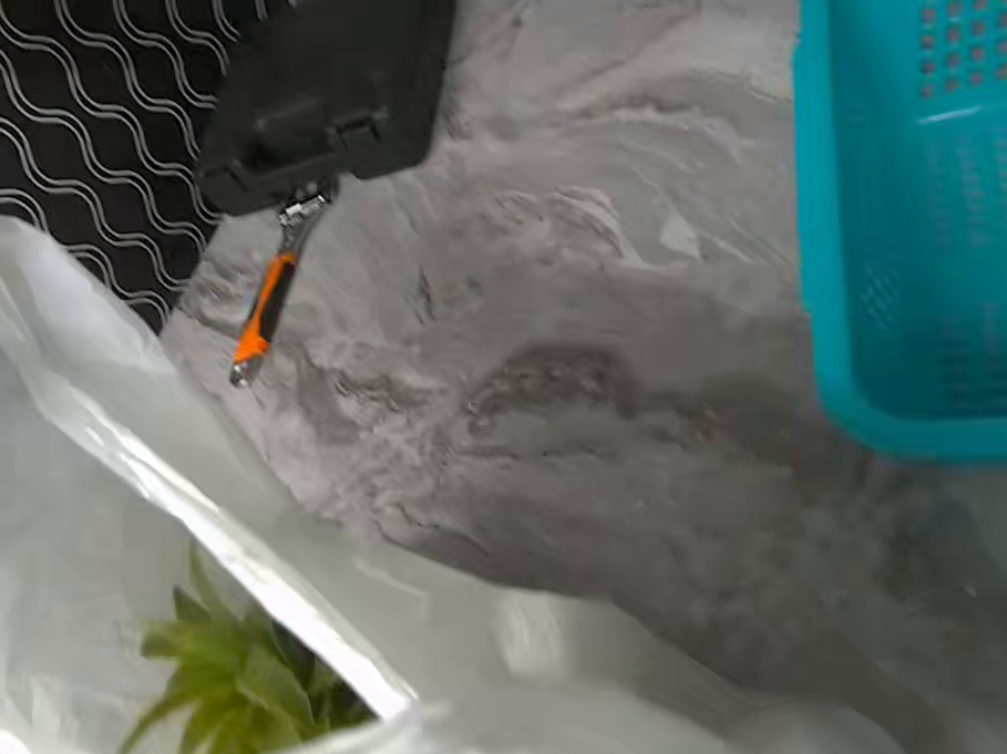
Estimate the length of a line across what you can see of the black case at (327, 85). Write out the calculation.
True span ~ 24.2 cm
Opposite edges: (210, 122), (448, 49)
Span in the image = sqrt((448 - 210)**2 + (122 - 49)**2) = 249 px
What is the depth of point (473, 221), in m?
0.580
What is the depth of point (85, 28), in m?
0.691
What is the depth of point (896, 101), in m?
0.417
